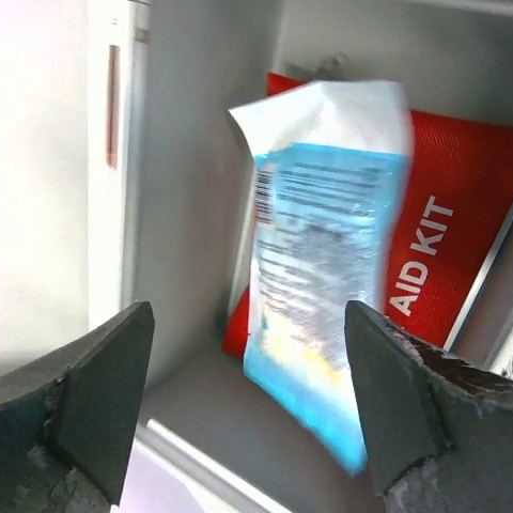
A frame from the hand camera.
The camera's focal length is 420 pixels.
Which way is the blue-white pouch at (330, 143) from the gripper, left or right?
Right.
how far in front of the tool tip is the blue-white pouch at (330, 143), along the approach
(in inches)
2.9 inches.
